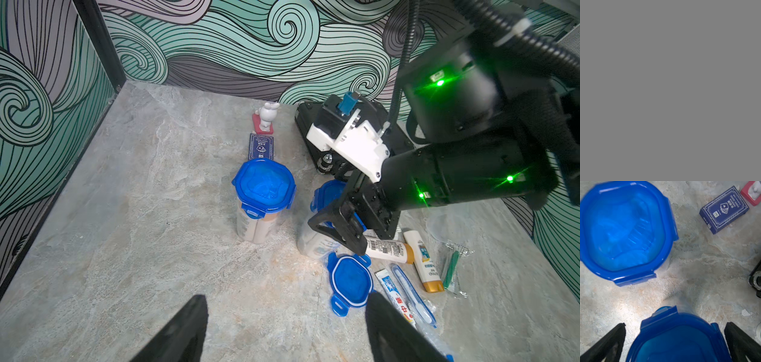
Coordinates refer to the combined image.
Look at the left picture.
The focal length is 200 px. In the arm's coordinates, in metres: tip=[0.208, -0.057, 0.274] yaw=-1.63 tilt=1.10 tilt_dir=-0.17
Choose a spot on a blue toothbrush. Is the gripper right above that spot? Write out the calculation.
Blue toothbrush: at (411, 294)
Going straight down, the gripper lands at: (246, 326)
Offset right in the image ≈ 0.307 m
Offset up in the image ≈ 0.051 m
Image right, in the arm's axes = (cos(yaw), sin(yaw)) = (cos(-1.63), sin(-1.63)) = (-0.059, -0.998)
Image up, in the arm's axes = (-sin(yaw), cos(yaw)) = (0.998, -0.059)
Move = offset right · image right + offset up · image up = 0.307 · (-0.059, -0.998) + 0.051 · (0.998, -0.059) = (0.033, -0.309) m
New position = tip + move = (0.208, -0.057) + (0.033, -0.309) = (0.241, -0.366) m
Distance to move = √(0.033² + (-0.309)²) = 0.311 m
Lined up (within 0.02 m)? 0.311 ≥ 0.02, so no
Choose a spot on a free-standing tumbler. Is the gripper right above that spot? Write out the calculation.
Free-standing tumbler: at (264, 187)
Going straight down, the gripper lands at: (246, 326)
Offset right in the image ≈ -0.002 m
Offset up in the image ≈ 0.146 m
Image right, in the arm's axes = (cos(yaw), sin(yaw)) = (cos(-1.63), sin(-1.63)) = (-0.059, -0.998)
Image up, in the arm's axes = (-sin(yaw), cos(yaw)) = (0.998, -0.059)
Move = offset right · image right + offset up · image up = -0.002 · (-0.059, -0.998) + 0.146 · (0.998, -0.059) = (0.146, -0.007) m
New position = tip + move = (0.208, -0.057) + (0.146, -0.007) = (0.354, -0.064) m
Distance to move = √(0.146² + (-0.007)²) = 0.146 m
Lined up (within 0.02 m)? 0.146 ≥ 0.02, so no
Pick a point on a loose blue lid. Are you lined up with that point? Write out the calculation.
Loose blue lid: at (349, 282)
Going straight down, the gripper lands at: (246, 326)
Offset right in the image ≈ 0.182 m
Offset up in the image ≈ 0.067 m
Image right, in the arm's axes = (cos(yaw), sin(yaw)) = (cos(-1.63), sin(-1.63)) = (-0.059, -0.998)
Image up, in the arm's axes = (-sin(yaw), cos(yaw)) = (0.998, -0.059)
Move = offset right · image right + offset up · image up = 0.182 · (-0.059, -0.998) + 0.067 · (0.998, -0.059) = (0.056, -0.186) m
New position = tip + move = (0.208, -0.057) + (0.056, -0.186) = (0.264, -0.243) m
Distance to move = √(0.056² + (-0.186)²) = 0.194 m
Lined up (within 0.02 m)? 0.194 ≥ 0.02, so no
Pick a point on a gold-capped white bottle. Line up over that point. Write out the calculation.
Gold-capped white bottle: at (423, 266)
Going straight down, the gripper lands at: (246, 326)
Offset right in the image ≈ 0.351 m
Offset up in the image ≈ 0.101 m
Image right, in the arm's axes = (cos(yaw), sin(yaw)) = (cos(-1.63), sin(-1.63)) = (-0.059, -0.998)
Image up, in the arm's axes = (-sin(yaw), cos(yaw)) = (0.998, -0.059)
Move = offset right · image right + offset up · image up = 0.351 · (-0.059, -0.998) + 0.101 · (0.998, -0.059) = (0.080, -0.356) m
New position = tip + move = (0.208, -0.057) + (0.080, -0.356) = (0.288, -0.413) m
Distance to move = √(0.080² + (-0.356)²) = 0.365 m
Already lined up (within 0.02 m)? 0.365 ≥ 0.02, so no
